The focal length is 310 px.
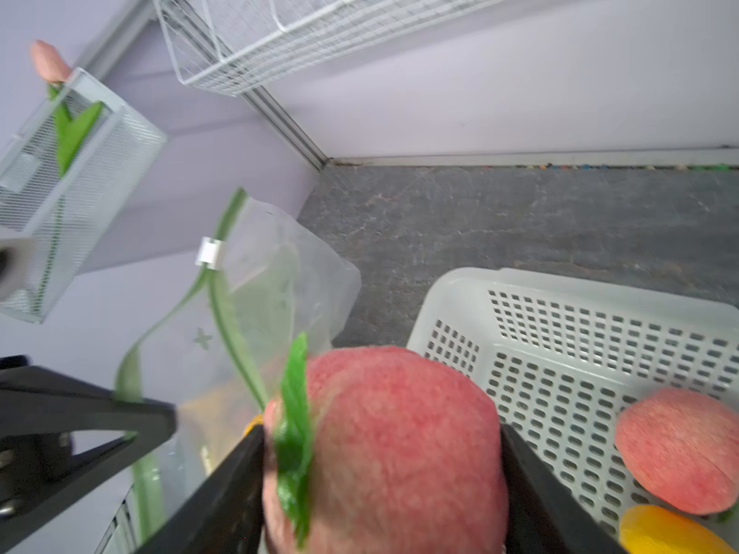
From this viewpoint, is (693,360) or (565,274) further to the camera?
(565,274)

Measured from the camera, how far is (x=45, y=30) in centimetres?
43.5

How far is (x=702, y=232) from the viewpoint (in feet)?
0.932

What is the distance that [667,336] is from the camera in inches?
8.17

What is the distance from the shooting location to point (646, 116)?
1.034 feet

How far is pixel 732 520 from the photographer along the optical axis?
0.206 meters

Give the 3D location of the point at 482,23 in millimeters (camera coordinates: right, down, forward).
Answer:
(120, -251, 320)

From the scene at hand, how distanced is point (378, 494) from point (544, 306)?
0.793ft

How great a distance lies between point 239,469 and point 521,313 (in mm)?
267

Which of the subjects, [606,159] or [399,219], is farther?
[399,219]

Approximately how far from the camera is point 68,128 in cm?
42.9

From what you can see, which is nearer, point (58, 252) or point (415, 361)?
point (415, 361)

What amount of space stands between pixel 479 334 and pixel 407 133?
0.355 metres

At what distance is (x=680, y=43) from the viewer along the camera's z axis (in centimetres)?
25.3

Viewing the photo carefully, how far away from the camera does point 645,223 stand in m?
0.314

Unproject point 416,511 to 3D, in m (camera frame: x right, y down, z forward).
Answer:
(0.009, 0.044, 0.063)

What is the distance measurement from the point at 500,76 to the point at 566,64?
0.069m
